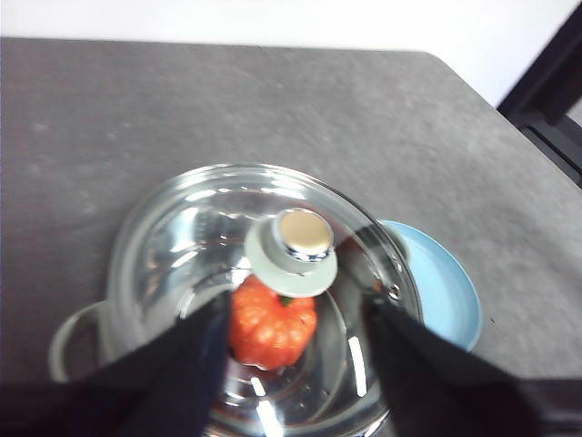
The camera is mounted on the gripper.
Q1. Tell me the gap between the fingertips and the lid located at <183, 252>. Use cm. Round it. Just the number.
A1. 25

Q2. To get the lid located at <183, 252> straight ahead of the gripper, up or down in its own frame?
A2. down

